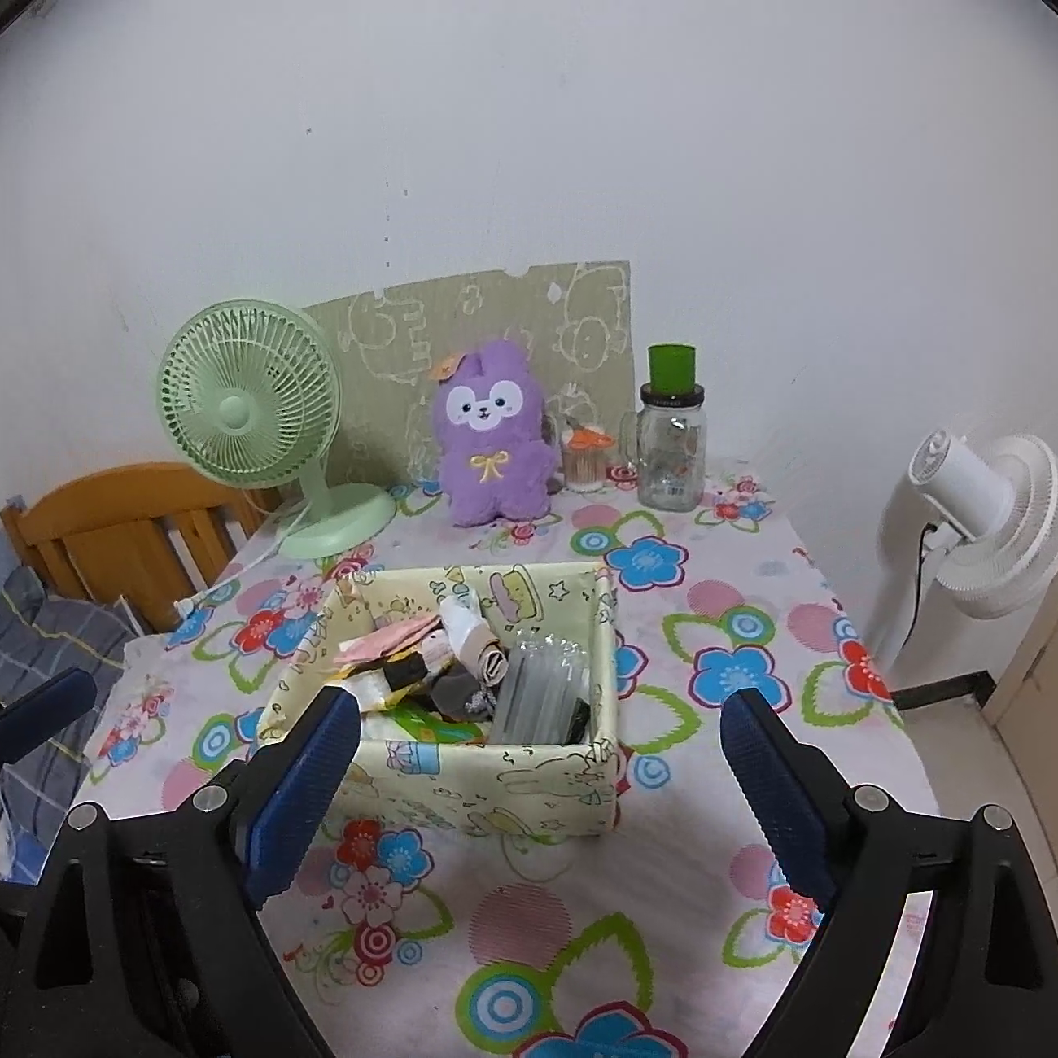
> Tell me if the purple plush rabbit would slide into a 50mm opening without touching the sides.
No
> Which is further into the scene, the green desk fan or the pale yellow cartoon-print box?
The green desk fan
